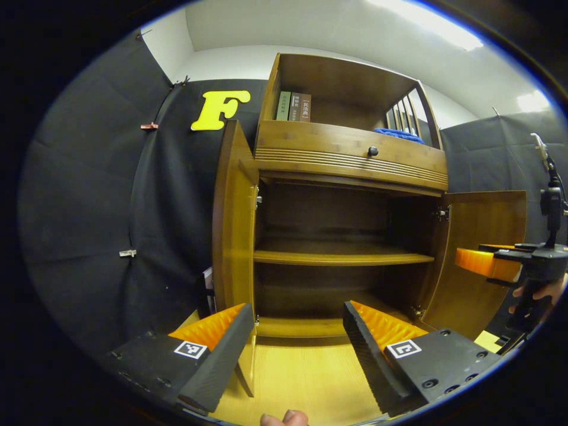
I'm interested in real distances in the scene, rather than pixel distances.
Measure the straight-line distance from the spot at pixel (277, 350) to the spot at pixel (161, 221). Round it.
=> about 81 cm
Quick sanity check: the spot at pixel (280, 333) more than 100 cm out from the camera? Return a boolean.
=> false
Determine whether the spot at pixel (444, 158) is positioned at a distance of less than 71 cm from the camera. Return a boolean.
=> true
Estimate the true distance between the spot at pixel (286, 100) and the spot at pixel (280, 333). Round it.
=> about 96 cm
How far is the spot at pixel (342, 180) from where the picture was taken? Round it.
=> about 42 cm
Which is nearer to us in this shot, the spot at pixel (351, 156) or the spot at pixel (286, 100)?
=> the spot at pixel (351, 156)
Does the gap between the lens and the spot at pixel (277, 350) exceed 35 cm? Return a boolean.
=> true
How far off is the spot at pixel (351, 156) from the spot at pixel (342, 180)? Round it.
=> about 8 cm
